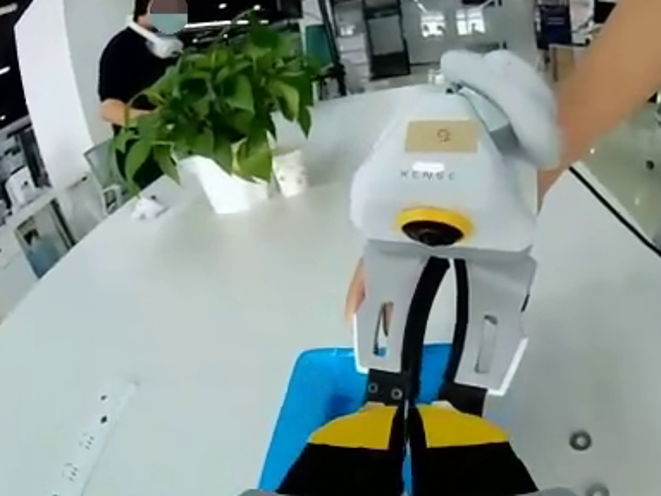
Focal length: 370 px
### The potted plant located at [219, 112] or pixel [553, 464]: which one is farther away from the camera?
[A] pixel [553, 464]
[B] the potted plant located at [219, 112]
B

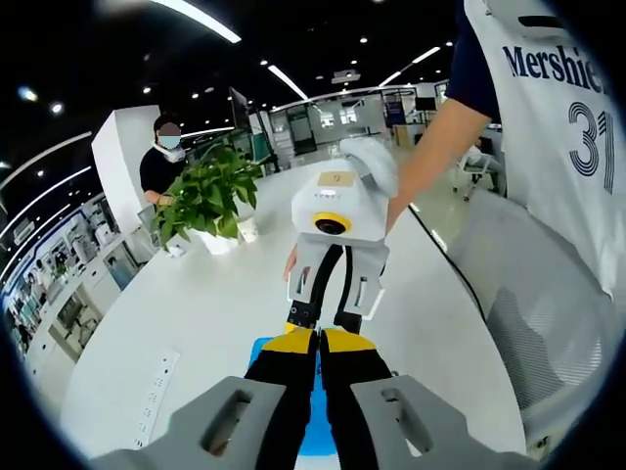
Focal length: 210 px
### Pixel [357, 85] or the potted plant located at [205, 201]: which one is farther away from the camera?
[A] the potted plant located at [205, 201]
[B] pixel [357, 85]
B

